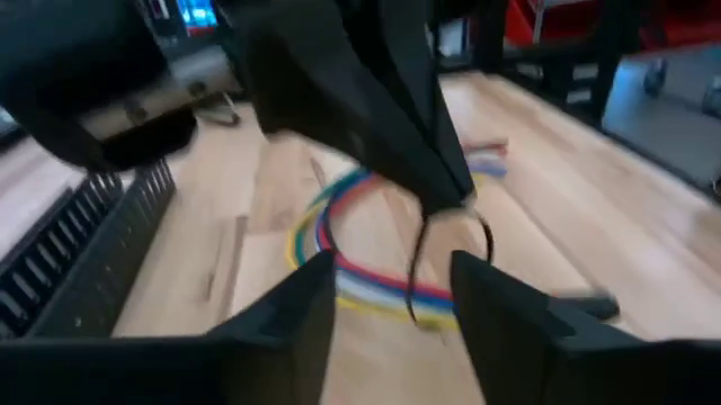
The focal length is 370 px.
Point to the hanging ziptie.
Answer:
(415, 263)

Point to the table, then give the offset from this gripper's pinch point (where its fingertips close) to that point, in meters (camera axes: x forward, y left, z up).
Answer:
(201, 214), offset (0.221, 0.158, 0.012)

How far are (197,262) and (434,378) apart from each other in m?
0.190

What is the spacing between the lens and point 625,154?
0.351m

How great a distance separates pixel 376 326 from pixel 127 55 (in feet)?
0.566

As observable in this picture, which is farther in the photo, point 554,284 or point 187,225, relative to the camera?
point 187,225

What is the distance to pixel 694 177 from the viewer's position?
0.988 ft

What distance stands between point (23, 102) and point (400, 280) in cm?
19.9

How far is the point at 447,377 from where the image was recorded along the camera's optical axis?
18.0 centimetres

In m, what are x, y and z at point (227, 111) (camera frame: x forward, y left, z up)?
(0.549, 0.206, 0.142)

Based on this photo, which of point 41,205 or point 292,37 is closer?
point 292,37

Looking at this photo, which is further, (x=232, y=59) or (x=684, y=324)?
(x=684, y=324)

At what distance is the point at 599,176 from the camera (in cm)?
32.4

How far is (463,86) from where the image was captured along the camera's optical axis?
58.4 centimetres

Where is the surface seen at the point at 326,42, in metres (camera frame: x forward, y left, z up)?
(0.111, 0.011, 0.050)

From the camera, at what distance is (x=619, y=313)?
0.202 metres

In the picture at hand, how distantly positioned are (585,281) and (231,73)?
0.226 m

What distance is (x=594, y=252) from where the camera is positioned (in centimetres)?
24.4

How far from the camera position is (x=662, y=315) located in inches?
7.80
